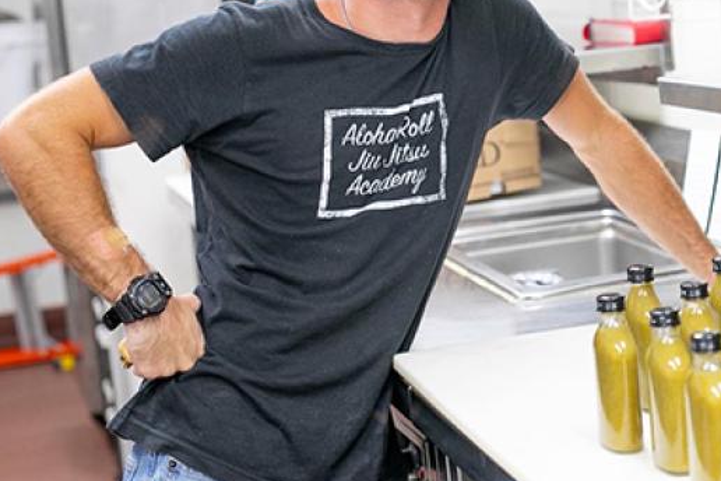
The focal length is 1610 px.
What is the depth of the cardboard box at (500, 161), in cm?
457.0
